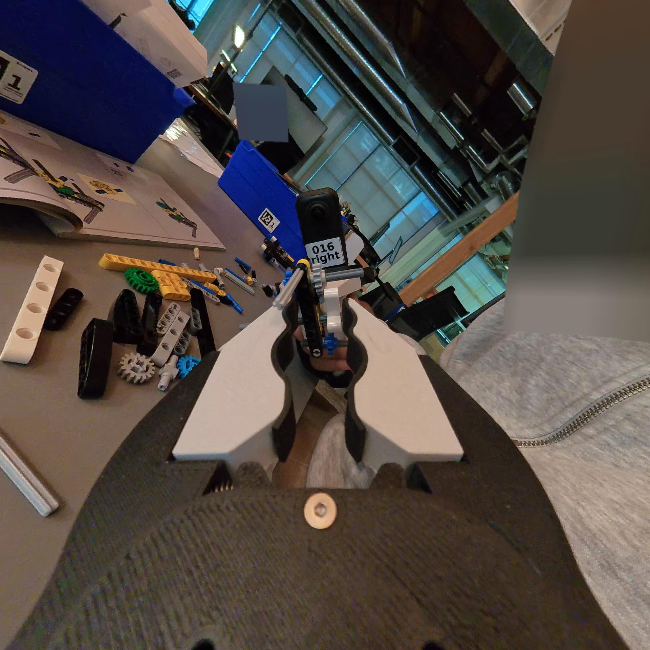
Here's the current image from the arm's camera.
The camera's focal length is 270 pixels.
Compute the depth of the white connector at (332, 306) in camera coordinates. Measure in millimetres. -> 152 millimetres
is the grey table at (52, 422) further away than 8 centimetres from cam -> yes
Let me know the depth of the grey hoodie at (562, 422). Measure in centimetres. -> 18.2 centimetres
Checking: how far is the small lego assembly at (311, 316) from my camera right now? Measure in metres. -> 0.151 metres
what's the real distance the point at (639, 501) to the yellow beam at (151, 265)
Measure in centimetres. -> 32.5 centimetres
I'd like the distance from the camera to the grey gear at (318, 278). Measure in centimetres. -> 14.6 centimetres
